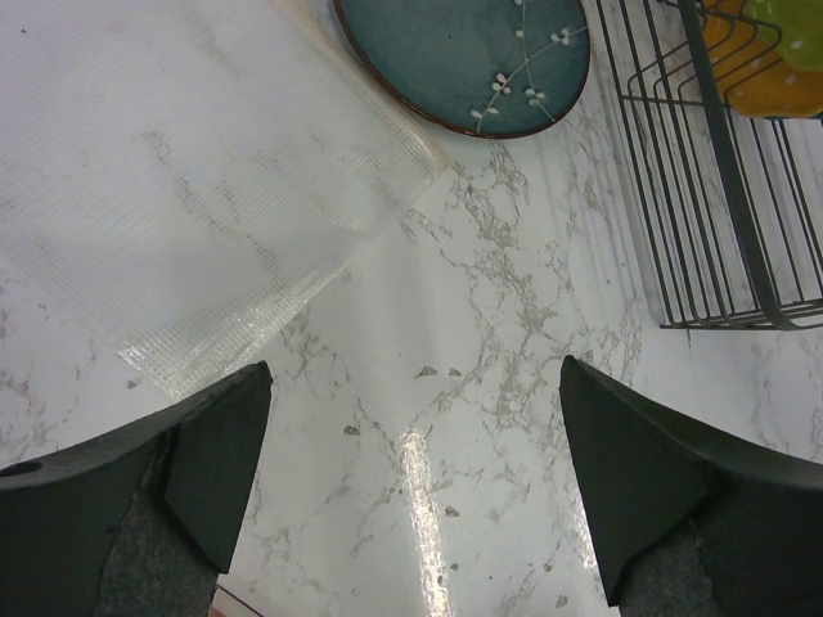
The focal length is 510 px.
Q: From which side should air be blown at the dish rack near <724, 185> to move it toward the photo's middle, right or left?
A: Right
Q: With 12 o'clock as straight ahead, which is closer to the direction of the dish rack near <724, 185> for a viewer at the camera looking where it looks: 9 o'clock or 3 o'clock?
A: 3 o'clock
